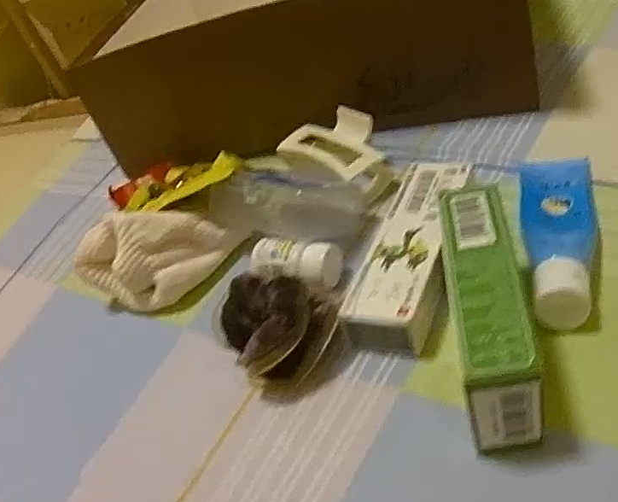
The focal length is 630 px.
Work out how far the spot at column 499, row 467 is from the camera's viewpoint. I need it in meters. Return JSON.
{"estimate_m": 0.245}
Estimate the distance from the camera to the spot at column 412, row 350. I need it in meters. Return JSON.
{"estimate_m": 0.298}
I need to know if the spot at column 314, row 263 is closer than 0.15 m to the camera. Return JSON.
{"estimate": false}
Which has the lower depth value, the spot at column 603, row 52 or the spot at column 144, row 425? Return JSON.
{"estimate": "spot at column 144, row 425"}
For the spot at column 171, row 478 and the spot at column 93, row 355, which is farther from the camera? Return JSON.
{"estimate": "spot at column 93, row 355"}
how far is it the spot at column 144, row 425 to the spot at column 314, row 263
I need it in meters. Return JSON.
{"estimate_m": 0.126}
